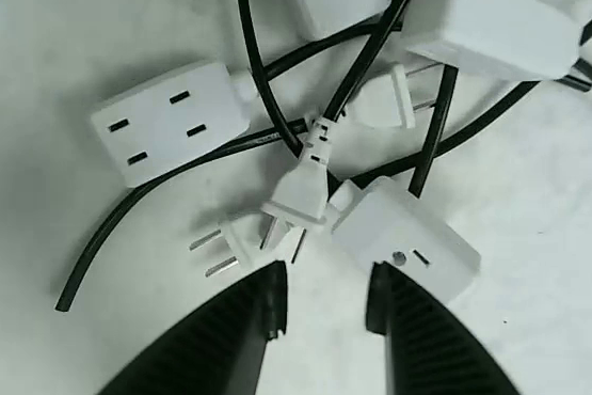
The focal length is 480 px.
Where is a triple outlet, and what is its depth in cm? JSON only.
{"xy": [169, 117], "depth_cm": 16.3}
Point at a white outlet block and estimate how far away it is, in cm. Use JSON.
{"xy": [404, 233], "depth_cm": 16.4}
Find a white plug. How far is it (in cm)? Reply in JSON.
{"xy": [298, 196], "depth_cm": 17.4}
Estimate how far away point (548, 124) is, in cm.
19.1
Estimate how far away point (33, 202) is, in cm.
19.0
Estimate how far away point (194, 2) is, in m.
0.173
